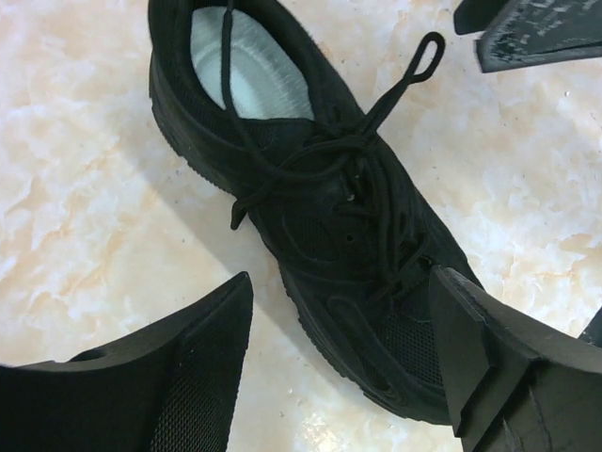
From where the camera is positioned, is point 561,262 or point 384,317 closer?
point 384,317

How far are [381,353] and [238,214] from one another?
0.337 feet

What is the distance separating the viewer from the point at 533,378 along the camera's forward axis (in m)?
0.065

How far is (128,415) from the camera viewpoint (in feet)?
0.211

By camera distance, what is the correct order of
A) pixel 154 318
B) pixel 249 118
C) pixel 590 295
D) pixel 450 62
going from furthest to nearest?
pixel 450 62
pixel 590 295
pixel 154 318
pixel 249 118

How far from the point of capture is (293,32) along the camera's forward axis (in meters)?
0.196

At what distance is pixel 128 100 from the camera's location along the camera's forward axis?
0.283m

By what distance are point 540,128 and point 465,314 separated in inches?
10.61

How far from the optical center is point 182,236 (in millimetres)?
263

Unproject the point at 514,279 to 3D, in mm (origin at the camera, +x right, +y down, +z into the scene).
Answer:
(151, 38, 271)

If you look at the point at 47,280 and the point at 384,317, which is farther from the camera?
the point at 47,280

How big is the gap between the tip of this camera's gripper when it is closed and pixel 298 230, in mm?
47

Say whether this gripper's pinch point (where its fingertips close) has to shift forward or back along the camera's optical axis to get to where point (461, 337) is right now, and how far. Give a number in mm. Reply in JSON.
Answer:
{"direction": "back", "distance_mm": 41}

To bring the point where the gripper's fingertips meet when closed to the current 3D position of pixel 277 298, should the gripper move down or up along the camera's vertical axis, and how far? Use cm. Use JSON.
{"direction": "down", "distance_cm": 2.6}

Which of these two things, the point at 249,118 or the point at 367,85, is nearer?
the point at 249,118

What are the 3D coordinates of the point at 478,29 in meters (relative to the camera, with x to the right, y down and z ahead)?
(0.095, -0.105, 0.207)

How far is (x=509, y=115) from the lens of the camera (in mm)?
305

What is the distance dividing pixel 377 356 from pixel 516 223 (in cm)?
16.4

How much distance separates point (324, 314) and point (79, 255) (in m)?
0.155

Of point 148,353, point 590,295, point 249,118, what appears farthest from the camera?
point 590,295

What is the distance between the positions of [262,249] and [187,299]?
2.13 inches

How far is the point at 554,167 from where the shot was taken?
29.7 centimetres

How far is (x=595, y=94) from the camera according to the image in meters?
0.317

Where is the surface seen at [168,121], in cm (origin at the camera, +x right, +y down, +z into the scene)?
(-7.5, -6.0, 24.2)

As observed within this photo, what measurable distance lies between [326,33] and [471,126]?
0.132m

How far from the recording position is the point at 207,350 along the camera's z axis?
0.316 feet

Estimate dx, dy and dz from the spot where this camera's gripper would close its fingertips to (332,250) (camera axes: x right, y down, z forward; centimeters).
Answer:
(-0.2, -0.8, 3.9)
